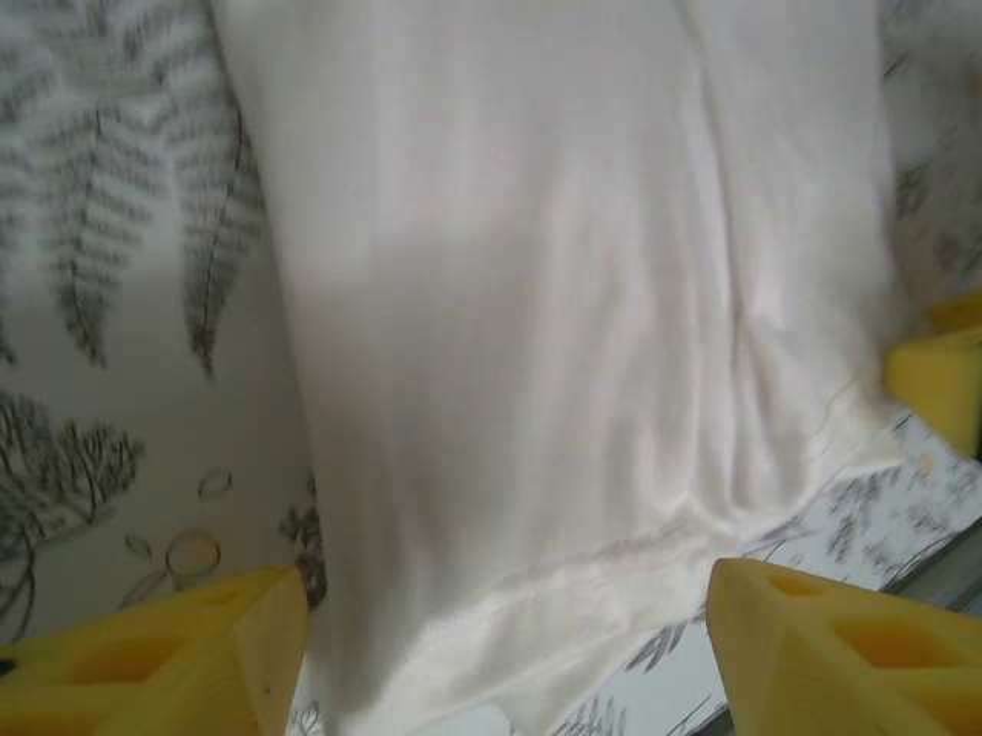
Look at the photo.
Ignoring left-right and up-down, how far ahead of the fingers along the approach axis is the white cloth seen at (591, 292)?
Along the tool axis, the white cloth seen at (591, 292) sits beyond the tool tip by 0.082 m.
State whether the white cloth seen at (591, 292) appears left or right of the gripper.
To line up with the white cloth seen at (591, 292), the gripper must shift right.
